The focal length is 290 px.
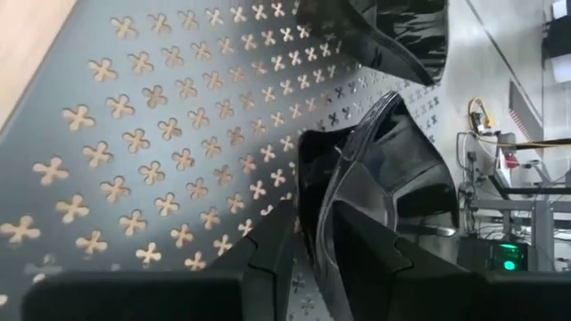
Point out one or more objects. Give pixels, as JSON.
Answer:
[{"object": "glossy black wavy-rimmed mini plate", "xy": [393, 169]}]

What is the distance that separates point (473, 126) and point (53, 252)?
10.882 feet

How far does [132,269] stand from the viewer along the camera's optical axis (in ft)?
0.279

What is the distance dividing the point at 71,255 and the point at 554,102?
5908 mm

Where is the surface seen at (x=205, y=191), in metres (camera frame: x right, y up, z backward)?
(-0.028, -0.010, -0.102)

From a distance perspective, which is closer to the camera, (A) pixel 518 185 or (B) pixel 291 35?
(B) pixel 291 35

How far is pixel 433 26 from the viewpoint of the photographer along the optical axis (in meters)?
0.157

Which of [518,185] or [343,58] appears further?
[518,185]

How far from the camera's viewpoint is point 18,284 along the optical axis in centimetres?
7.0

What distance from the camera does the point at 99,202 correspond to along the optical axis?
0.268 ft

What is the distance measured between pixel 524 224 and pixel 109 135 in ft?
10.702

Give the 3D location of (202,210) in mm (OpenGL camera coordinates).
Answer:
(-29, -17, -100)

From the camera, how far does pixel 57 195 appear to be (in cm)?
7.6

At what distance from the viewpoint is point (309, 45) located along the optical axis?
14.2 centimetres

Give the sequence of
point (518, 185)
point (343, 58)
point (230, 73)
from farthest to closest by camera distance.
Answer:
point (518, 185)
point (343, 58)
point (230, 73)

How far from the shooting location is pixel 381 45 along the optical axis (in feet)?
0.412

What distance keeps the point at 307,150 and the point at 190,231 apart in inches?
2.42

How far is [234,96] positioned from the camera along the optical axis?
0.113 metres
